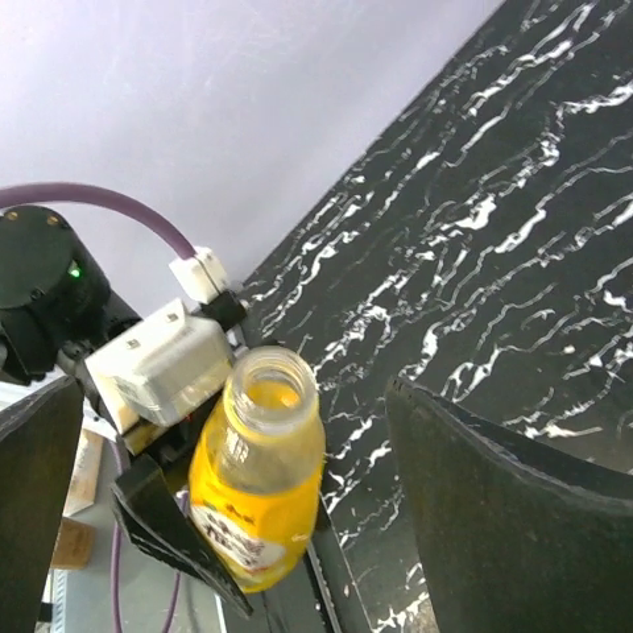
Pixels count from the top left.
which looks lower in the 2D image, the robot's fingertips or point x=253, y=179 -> the robot's fingertips
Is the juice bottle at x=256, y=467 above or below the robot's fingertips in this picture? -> below
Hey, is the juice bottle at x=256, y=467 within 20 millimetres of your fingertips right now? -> nope
